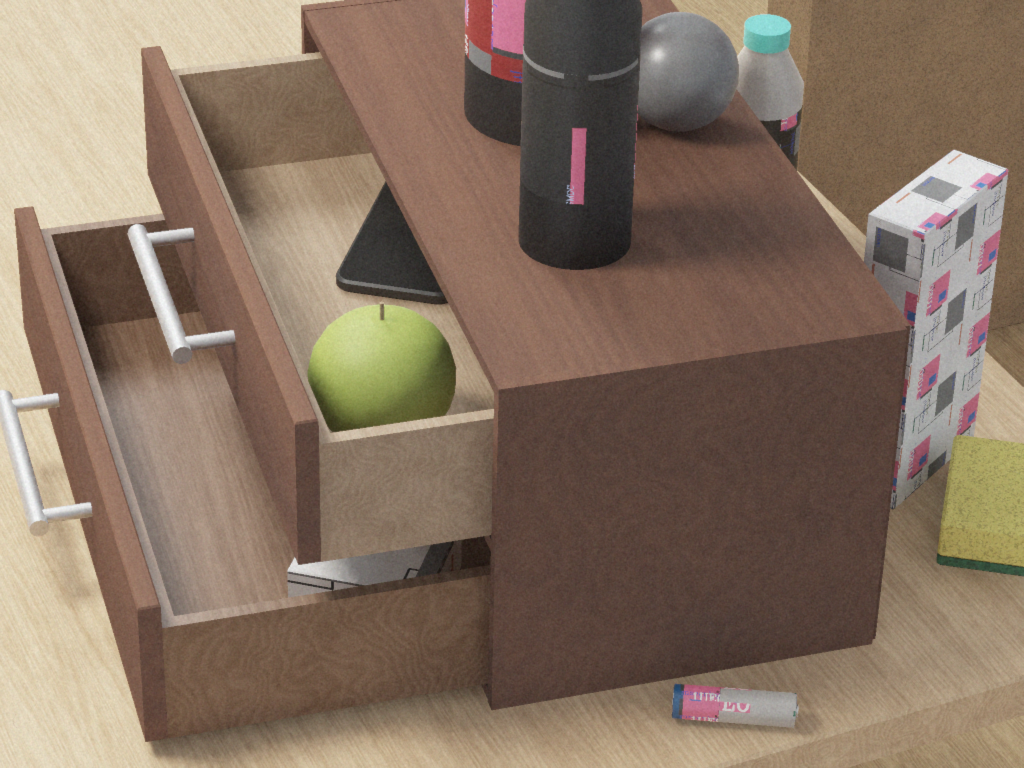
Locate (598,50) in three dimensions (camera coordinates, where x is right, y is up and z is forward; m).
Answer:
(0.043, 0.167, 1.513)

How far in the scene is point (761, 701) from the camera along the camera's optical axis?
158.8cm

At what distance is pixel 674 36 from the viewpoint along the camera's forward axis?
1.670 m

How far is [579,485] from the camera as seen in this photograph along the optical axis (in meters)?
1.537

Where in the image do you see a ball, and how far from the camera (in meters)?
(685, 72), 1.665 meters

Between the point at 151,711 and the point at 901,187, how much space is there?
1623 mm

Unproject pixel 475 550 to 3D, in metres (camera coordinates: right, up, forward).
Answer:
(-0.021, -0.094, 1.703)

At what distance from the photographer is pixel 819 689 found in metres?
1.624

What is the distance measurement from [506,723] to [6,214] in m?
0.612

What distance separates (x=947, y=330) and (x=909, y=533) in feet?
0.391

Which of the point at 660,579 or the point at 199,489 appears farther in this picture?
the point at 199,489

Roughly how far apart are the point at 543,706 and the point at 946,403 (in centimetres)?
32.8

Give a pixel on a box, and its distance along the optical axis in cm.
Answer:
[940, 301], 170.6 cm

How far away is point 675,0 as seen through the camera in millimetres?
3815

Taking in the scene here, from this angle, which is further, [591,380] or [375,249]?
[375,249]

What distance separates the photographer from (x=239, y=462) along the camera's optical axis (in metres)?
1.769

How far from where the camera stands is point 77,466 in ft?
5.552

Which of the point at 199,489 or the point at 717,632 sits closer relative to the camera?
the point at 717,632

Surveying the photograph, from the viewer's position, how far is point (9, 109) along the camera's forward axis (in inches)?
84.11
